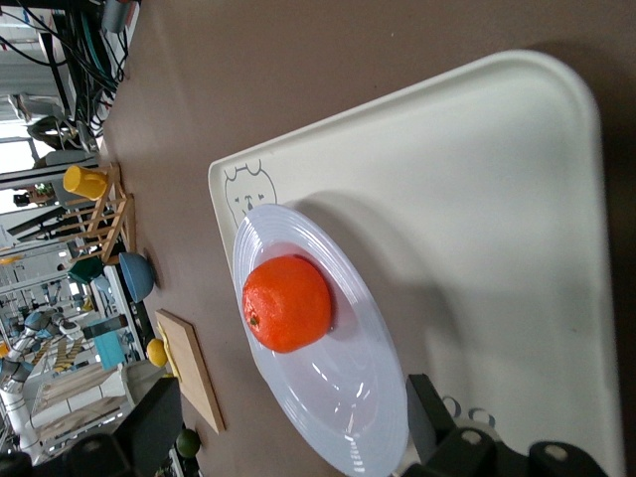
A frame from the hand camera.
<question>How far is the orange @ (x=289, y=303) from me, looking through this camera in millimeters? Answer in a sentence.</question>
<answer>From the look of it, the orange @ (x=289, y=303) is 270 millimeters from the camera.</answer>
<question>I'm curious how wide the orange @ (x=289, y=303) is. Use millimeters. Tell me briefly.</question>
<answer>The true width of the orange @ (x=289, y=303) is 68 millimeters.</answer>
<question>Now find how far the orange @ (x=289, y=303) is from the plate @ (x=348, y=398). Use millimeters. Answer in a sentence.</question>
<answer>The distance separating the plate @ (x=348, y=398) and the orange @ (x=289, y=303) is roughly 123 millimeters.</answer>
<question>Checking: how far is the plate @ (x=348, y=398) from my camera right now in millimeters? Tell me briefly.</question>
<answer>The depth of the plate @ (x=348, y=398) is 335 millimeters.</answer>
